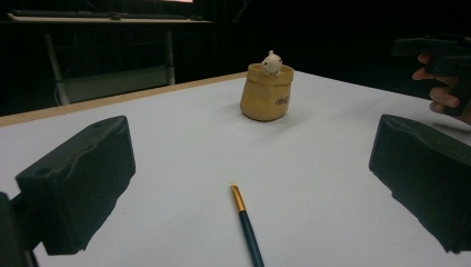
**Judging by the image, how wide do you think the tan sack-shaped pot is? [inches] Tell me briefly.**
The tan sack-shaped pot: about 2.9 inches.

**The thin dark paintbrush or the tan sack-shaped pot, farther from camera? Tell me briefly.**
Probably the tan sack-shaped pot.

